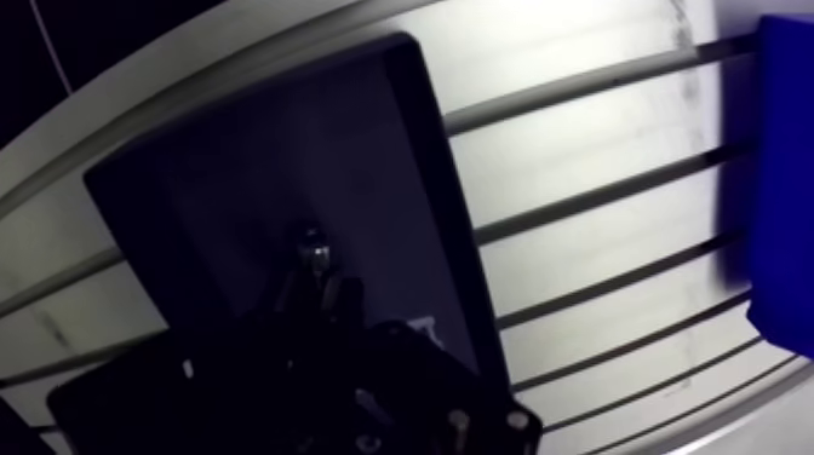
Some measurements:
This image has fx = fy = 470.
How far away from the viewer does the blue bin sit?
~16.9 cm

